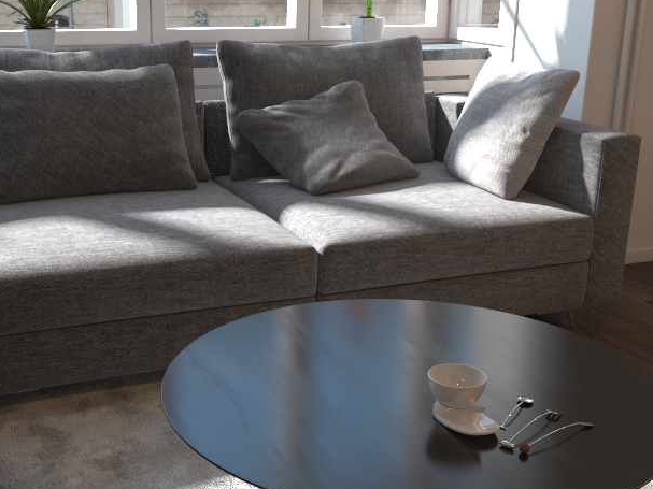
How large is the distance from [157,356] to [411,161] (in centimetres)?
148

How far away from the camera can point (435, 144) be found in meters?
3.84

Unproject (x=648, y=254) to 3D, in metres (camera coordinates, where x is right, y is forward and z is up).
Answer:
(1.31, 3.96, -0.04)

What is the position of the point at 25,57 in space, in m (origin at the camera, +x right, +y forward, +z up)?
(-0.98, 3.07, 0.61)

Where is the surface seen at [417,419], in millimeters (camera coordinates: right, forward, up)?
(142, 1485, -274)

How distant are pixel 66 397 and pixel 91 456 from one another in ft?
1.15

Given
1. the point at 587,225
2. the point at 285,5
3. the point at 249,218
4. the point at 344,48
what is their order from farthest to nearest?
the point at 285,5, the point at 344,48, the point at 587,225, the point at 249,218

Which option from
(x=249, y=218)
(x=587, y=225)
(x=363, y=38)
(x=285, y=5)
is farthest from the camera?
(x=285, y=5)

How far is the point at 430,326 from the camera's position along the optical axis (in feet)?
6.16

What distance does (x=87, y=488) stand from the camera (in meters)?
2.10

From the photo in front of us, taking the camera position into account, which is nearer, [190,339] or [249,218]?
[190,339]

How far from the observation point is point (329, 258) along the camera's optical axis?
8.69ft

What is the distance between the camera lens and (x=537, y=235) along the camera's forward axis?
294cm

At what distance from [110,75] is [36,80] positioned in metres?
0.24

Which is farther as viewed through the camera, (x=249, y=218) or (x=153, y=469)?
(x=249, y=218)

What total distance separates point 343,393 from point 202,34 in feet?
8.60

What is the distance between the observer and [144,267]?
2434 millimetres

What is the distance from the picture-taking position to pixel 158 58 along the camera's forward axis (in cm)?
324

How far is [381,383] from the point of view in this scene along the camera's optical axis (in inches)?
63.4

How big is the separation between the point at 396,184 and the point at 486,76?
51 cm

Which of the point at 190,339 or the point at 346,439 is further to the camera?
the point at 190,339

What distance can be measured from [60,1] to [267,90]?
54193 mm

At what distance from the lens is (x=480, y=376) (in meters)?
1.50
